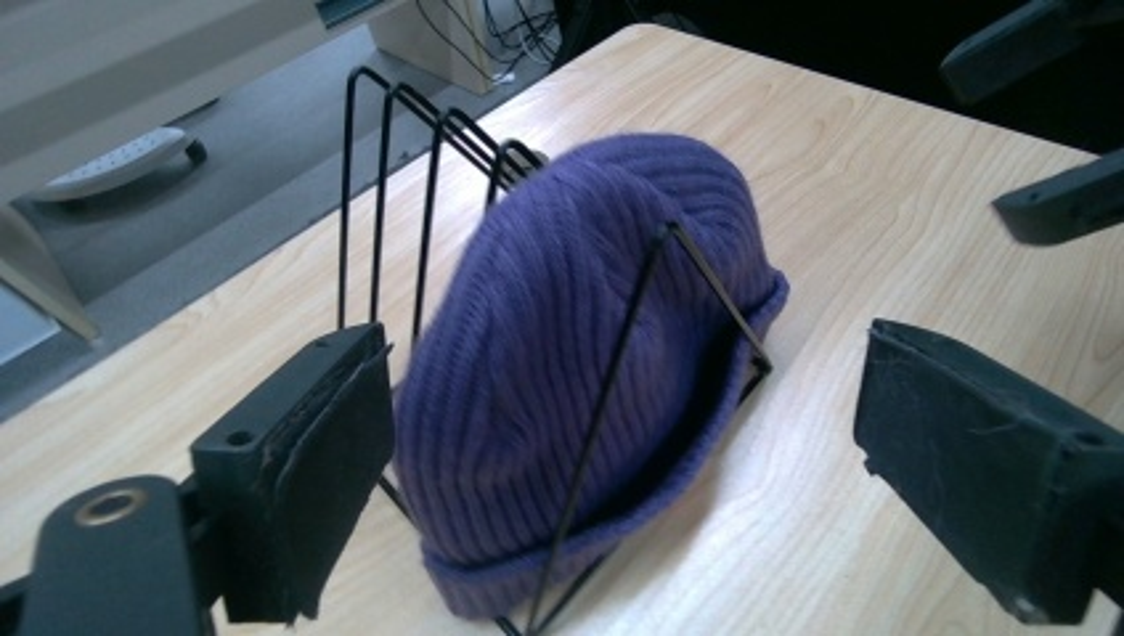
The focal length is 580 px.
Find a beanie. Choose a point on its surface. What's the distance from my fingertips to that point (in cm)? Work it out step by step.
Where the fingertips would meet: at (611, 356), depth ~ 11.4 cm
Beanie: at (584, 359), depth ~ 17.7 cm
Ahead = object depth - fingertip depth = 17.7 - 11.4 = 6.3 cm
Right of the fingertips ~ -0.3 cm
Down from the fingertips ~ 0.5 cm
Straight-line distance = sqrt(ahead**2 + right**2 + down**2) = sqrt(6.3**2 + (-0.3)**2 + 0.5**2) = 6.3 cm
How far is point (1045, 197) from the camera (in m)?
0.18
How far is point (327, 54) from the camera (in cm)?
191.3
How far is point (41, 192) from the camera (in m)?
1.44
